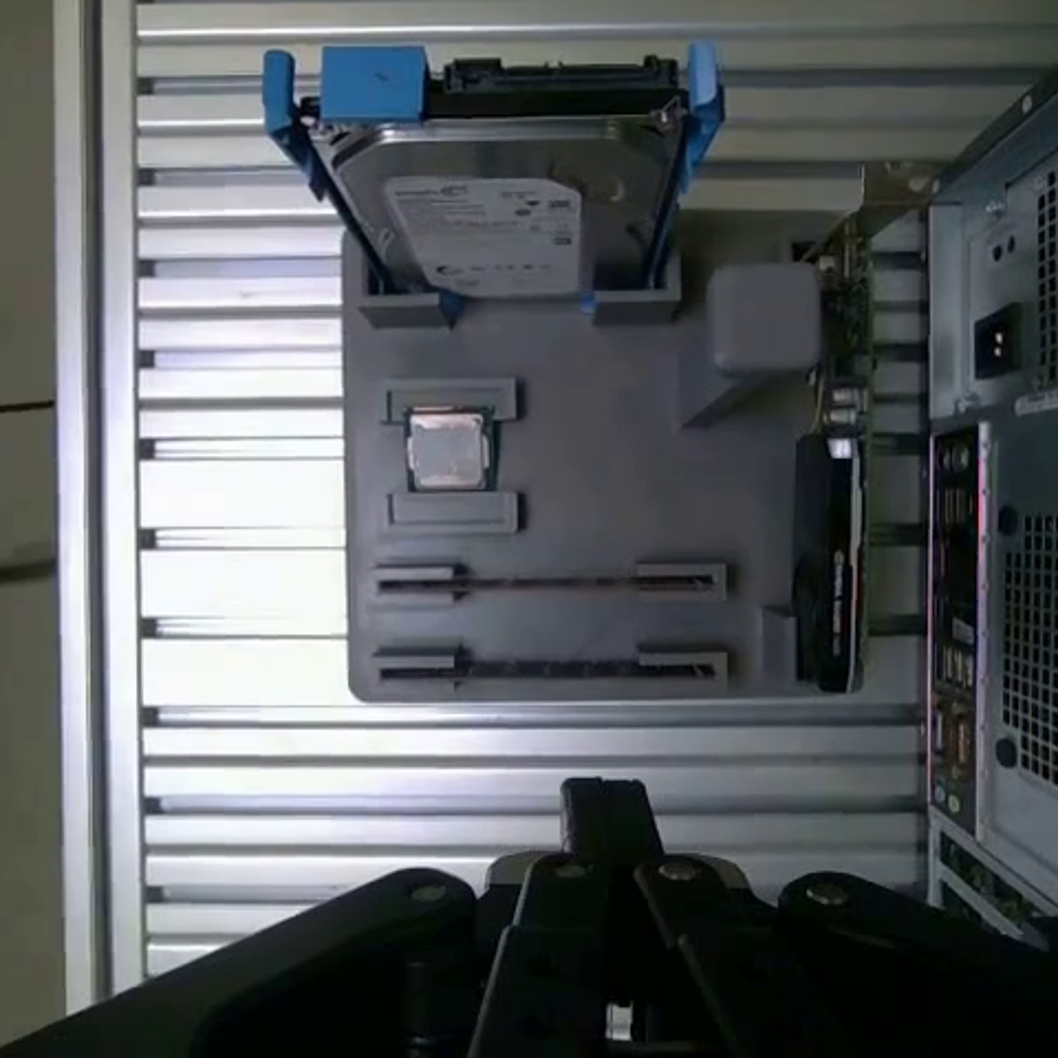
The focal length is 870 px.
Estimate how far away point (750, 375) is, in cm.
24.4
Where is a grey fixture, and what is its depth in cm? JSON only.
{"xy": [565, 497], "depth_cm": 37.0}
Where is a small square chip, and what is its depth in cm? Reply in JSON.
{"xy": [444, 448], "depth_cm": 36.2}
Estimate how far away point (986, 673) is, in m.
0.32
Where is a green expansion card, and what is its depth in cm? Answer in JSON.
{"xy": [829, 554], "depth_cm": 29.8}
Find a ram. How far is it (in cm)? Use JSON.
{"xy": [554, 578], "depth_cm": 37.0}
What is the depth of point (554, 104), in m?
0.22
